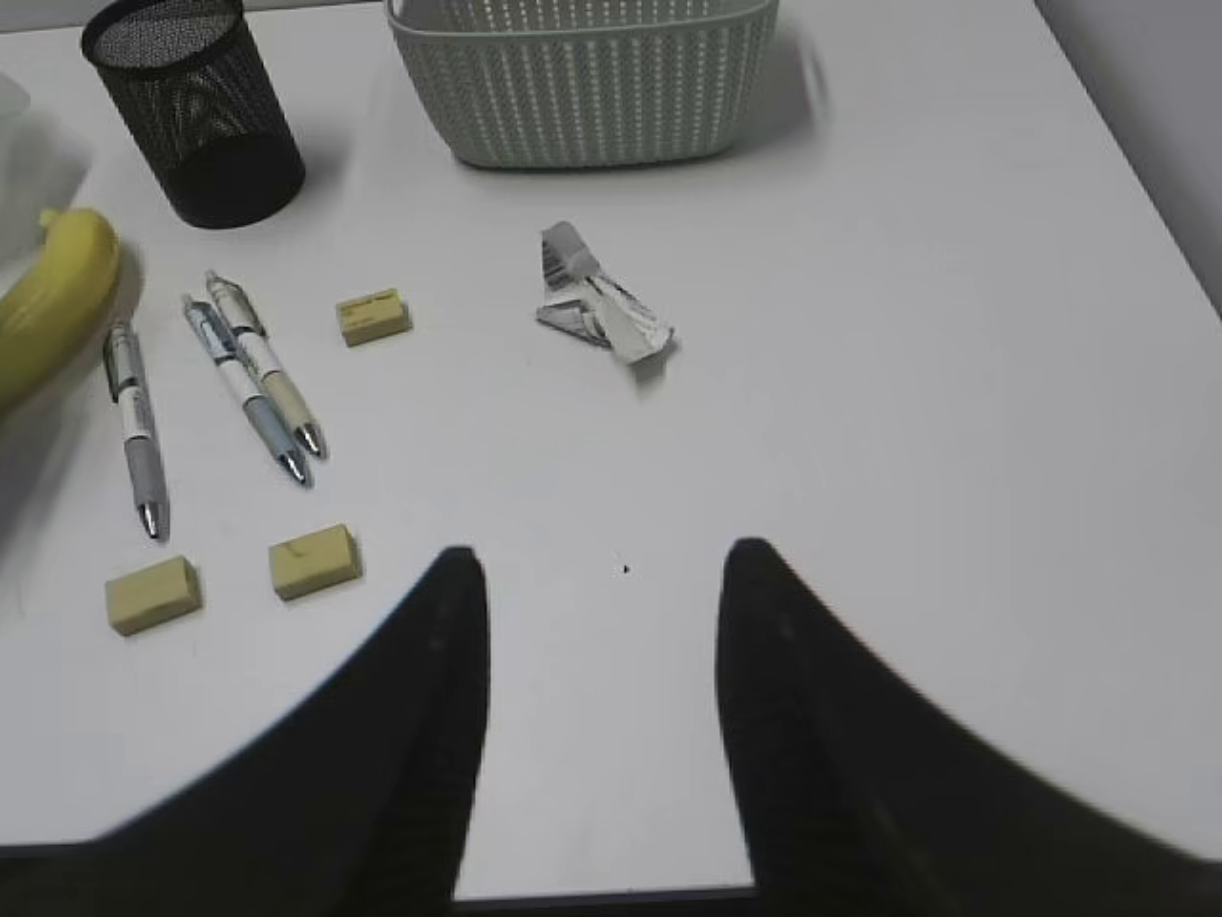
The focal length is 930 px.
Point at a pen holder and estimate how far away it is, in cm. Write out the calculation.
Pixel: (193, 106)
Edges: (129, 133), (270, 79)
Size in pixels = √((270 − 129)² + (133 − 79)²) = 151 px
Actual size ≈ 7.4 cm
Depth = focal length × actual size / size in pixels = 930 × 7.4 / 151 = 45.6 cm
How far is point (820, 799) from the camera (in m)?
0.078
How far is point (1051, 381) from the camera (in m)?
0.408
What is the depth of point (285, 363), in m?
0.449
